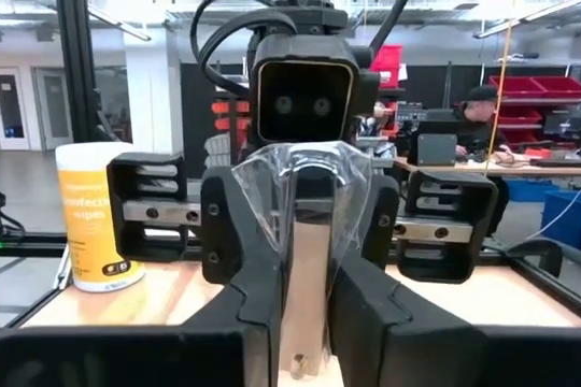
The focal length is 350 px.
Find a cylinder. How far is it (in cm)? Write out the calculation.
Position in the image: (105, 273)
Edge pixels: (94, 143), (105, 291)
Size in the image = √((105 - 94)² + (291 - 143)²) = 148 px
True size ≈ 21.6 cm
Depth = focal length × true size / size in the image = 350 × 21.6 / 148 = 51.1 cm
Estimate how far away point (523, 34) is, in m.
4.514
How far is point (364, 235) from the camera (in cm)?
15.6
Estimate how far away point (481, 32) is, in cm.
456.0
